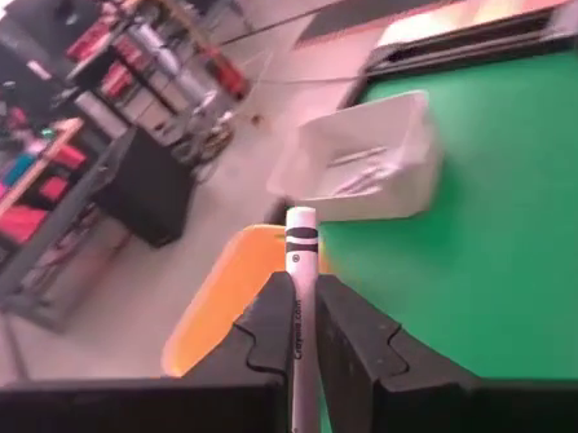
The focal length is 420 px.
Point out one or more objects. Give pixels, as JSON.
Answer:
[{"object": "white crayon", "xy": [300, 306]}]

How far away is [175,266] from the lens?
2401 millimetres

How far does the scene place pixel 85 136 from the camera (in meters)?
2.862

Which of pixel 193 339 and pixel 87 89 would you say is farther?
pixel 87 89

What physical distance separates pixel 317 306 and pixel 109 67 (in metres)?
3.527

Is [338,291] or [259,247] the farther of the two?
[259,247]

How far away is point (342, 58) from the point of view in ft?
9.195

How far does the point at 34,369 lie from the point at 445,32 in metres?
2.973

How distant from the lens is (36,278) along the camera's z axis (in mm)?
2956

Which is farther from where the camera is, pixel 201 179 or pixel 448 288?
pixel 201 179

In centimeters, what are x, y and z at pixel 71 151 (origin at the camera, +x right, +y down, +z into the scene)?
(-151.6, -45.1, 283.8)

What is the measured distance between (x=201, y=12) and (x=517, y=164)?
4.343 m

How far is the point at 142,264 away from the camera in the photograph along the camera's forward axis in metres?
2.639

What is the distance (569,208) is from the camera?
40.2cm

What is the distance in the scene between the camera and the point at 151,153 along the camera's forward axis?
2654 millimetres

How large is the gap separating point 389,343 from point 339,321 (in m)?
0.011

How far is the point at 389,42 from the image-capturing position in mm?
777

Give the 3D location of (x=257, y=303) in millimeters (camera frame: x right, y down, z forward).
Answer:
(-6, 18, 86)
